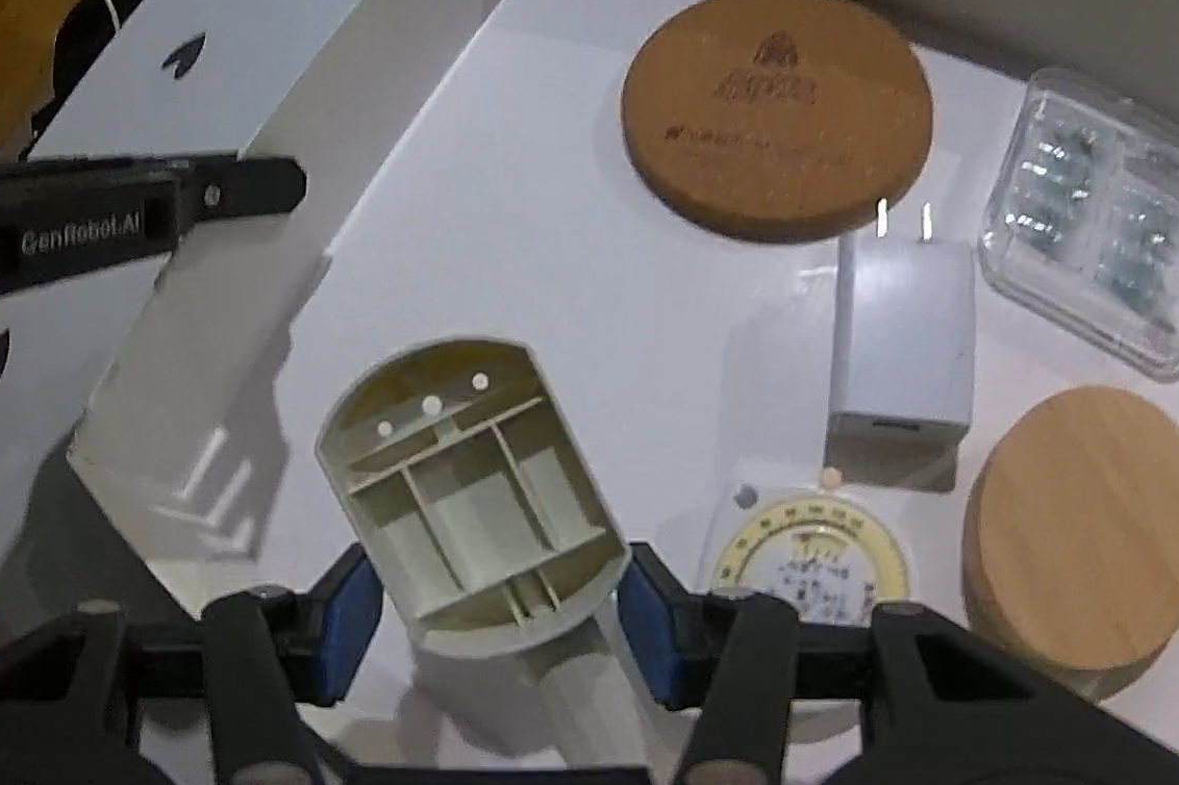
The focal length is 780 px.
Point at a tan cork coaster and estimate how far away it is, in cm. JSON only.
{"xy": [774, 127], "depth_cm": 21.0}
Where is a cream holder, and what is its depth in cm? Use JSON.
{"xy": [477, 480], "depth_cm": 13.0}
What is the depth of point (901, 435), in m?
0.169
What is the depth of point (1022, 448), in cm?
15.0
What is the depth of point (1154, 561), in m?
0.127
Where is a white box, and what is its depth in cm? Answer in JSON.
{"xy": [508, 81], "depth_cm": 26.4}
